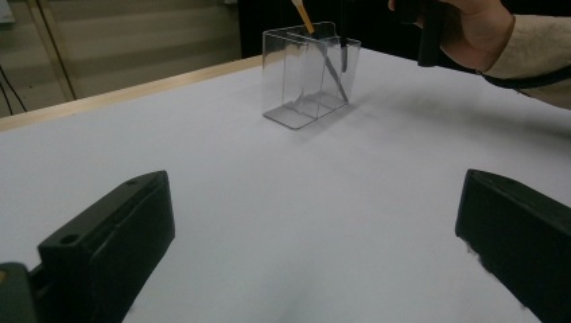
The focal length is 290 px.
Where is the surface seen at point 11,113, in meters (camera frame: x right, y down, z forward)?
(-1.077, -0.189, 1.140)

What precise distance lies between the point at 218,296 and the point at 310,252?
67 mm

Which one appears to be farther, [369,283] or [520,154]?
[520,154]

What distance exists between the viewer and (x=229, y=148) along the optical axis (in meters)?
0.306

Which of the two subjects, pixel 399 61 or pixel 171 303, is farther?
pixel 399 61

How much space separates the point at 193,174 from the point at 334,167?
13.5 cm

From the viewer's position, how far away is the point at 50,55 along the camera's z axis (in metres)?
1.171

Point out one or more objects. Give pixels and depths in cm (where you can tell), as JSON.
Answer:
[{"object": "orange-handled brush", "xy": [303, 14], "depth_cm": 35.2}, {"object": "clear divided organizer", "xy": [306, 81]}]

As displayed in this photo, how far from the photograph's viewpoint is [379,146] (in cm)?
33.1

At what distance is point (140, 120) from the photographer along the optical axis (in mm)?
342

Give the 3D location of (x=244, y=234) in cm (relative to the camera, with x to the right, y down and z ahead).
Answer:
(-3.0, 5.3, 21.4)

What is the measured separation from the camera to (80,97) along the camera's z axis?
1320 mm

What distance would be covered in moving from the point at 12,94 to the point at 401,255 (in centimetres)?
149.5

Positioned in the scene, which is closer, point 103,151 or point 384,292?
point 384,292

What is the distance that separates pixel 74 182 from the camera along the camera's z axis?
0.247 meters

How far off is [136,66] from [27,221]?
146.8 cm

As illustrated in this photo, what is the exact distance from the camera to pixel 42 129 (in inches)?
12.29

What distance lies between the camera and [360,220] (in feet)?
0.770
